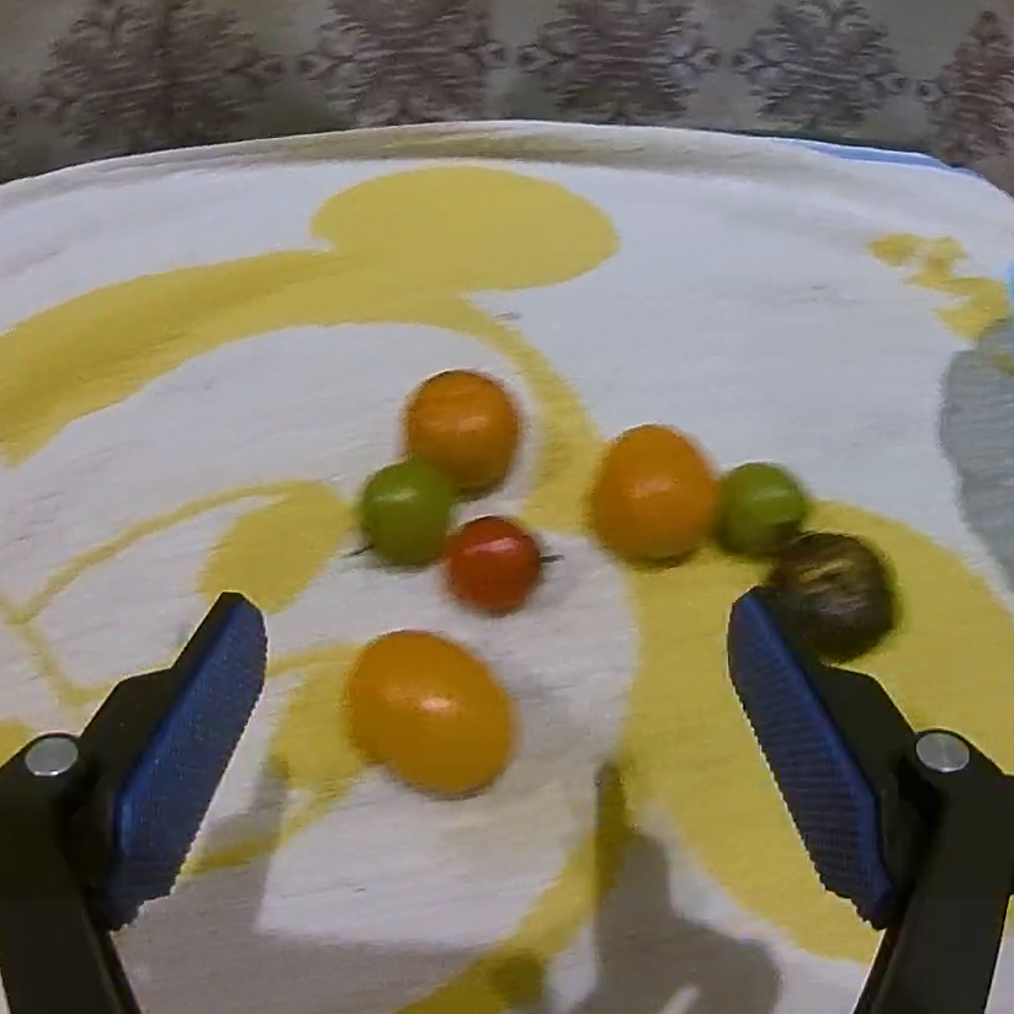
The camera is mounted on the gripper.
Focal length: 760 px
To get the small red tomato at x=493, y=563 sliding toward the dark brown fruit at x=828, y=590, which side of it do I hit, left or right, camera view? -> Left
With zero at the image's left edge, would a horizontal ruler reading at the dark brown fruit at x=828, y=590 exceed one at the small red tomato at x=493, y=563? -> Yes
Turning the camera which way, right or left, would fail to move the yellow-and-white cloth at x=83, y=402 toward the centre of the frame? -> Right
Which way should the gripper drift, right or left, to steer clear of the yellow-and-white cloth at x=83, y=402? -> Right
